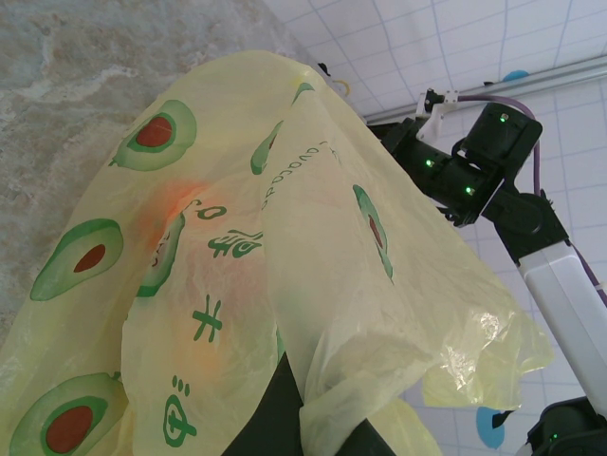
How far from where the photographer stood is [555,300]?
38.5 centimetres

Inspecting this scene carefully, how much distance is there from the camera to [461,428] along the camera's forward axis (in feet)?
2.452

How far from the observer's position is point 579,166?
704mm

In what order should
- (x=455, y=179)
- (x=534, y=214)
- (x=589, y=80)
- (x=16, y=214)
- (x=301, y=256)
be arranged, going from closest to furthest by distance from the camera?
(x=301, y=256) → (x=16, y=214) → (x=534, y=214) → (x=455, y=179) → (x=589, y=80)

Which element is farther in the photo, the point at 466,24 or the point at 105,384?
the point at 466,24

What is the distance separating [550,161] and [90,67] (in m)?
0.792

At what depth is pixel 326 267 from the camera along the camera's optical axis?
97 millimetres

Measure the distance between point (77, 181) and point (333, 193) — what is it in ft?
0.625

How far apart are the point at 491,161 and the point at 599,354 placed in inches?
8.79

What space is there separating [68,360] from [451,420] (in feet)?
2.525

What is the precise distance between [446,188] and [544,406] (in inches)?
21.45

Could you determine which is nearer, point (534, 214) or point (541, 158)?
point (534, 214)

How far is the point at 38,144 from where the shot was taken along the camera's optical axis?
0.214m

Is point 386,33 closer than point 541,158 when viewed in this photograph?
Yes

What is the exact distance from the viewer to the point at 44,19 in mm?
225

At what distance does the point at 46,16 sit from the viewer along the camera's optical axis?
227 mm

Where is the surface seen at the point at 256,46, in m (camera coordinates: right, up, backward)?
(-0.055, 0.221, -0.447)

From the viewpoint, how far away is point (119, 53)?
0.887 ft

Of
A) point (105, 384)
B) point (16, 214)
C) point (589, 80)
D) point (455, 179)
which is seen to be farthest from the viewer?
point (589, 80)

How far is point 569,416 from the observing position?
39.3 cm

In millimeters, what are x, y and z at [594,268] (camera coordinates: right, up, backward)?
(540, -71, -680)

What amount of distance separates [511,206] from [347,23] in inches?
14.56

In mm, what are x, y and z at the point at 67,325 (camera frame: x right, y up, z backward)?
(-134, -54, -209)
